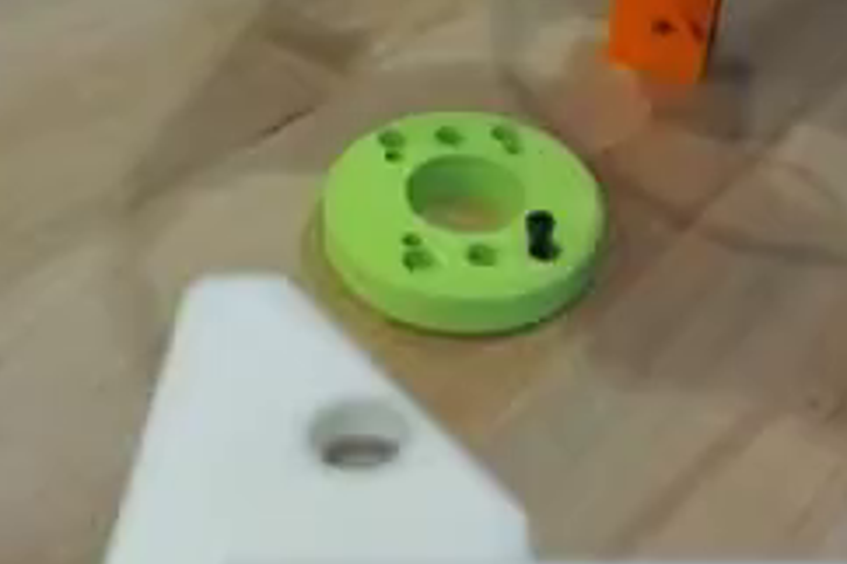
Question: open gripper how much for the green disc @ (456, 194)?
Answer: About 0.086 metres

